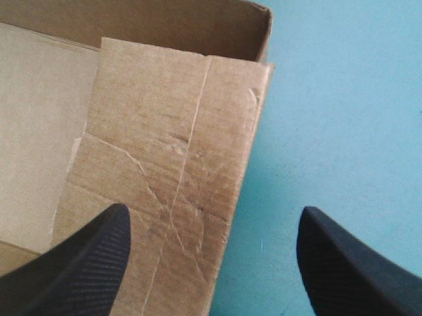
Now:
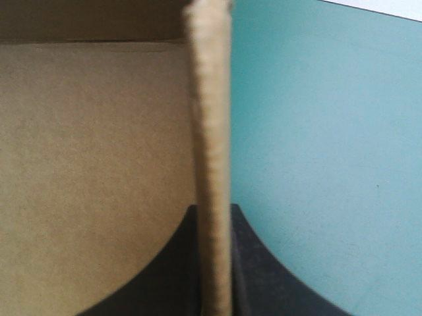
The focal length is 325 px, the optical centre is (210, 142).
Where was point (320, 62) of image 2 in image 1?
out of view
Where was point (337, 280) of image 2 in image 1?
[345, 227]
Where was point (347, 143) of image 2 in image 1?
[392, 47]
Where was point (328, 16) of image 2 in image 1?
out of view
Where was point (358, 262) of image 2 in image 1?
[375, 207]
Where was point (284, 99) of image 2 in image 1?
out of view
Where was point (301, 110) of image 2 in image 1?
out of view
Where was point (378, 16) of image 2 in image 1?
out of view
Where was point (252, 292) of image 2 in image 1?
on the gripper
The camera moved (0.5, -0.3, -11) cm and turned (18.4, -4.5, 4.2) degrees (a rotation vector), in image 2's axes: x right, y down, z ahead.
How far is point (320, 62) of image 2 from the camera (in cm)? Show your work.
In image 1: out of view, so can't triangulate
Depth ~ 40.3 cm
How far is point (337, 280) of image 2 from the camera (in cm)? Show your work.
In image 1: (345, 227)
Lens distortion: small
Without the rotation = (345, 227) rotated by (-18.4, 4.5, -4.2) degrees = (411, 346)
Parallax in x = 411 - 337 = 74 px
Pixels from centre = 411 - 210 = 201 px
Depth = (focal length * move right - pixels from centre * move ahead) / parallax = (325 * 0.5 - 201 * (-11)) / 74 = (162.5 - (-2211)) / 74 = 2373.5 / 74 = 32.1 cm
